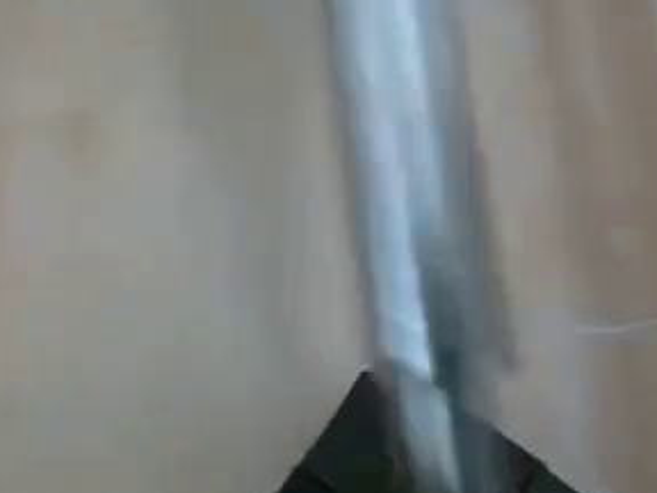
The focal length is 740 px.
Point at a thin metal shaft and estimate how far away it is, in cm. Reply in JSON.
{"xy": [434, 302], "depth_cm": 11.2}
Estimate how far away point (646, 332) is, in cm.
11.5
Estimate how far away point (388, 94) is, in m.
0.122
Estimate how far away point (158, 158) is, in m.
0.114
